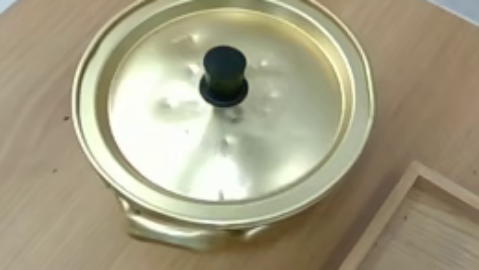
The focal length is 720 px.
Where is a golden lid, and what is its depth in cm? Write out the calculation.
Pixel: (161, 119)
Edges: (102, 176), (348, 29)
Apparent size = sqrt((348 - 102)**2 + (176 - 29)**2) = 287 px
Actual size ~ 16.6 cm
Distance = focal length * actual size / apparent size = 720 * 16.6 / 287 = 41.6 cm
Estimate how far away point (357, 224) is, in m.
0.452
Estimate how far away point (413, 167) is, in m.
0.449
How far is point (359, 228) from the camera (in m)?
0.451
